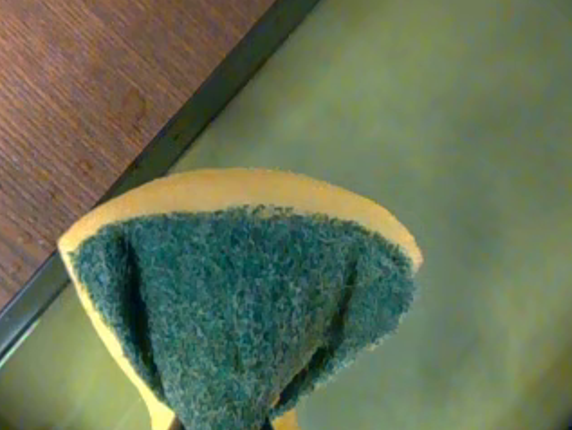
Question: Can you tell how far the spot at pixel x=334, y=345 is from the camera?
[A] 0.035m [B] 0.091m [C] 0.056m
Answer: [B] 0.091m

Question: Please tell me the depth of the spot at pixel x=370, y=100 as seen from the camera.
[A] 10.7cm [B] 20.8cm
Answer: [B] 20.8cm

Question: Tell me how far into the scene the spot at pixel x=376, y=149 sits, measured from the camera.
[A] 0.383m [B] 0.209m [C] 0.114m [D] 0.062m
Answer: [B] 0.209m

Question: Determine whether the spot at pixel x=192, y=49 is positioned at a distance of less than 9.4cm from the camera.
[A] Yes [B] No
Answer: [B] No

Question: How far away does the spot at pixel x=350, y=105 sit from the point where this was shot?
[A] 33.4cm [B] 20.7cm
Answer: [B] 20.7cm

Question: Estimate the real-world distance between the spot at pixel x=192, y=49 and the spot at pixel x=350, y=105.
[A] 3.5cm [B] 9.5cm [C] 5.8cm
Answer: [C] 5.8cm

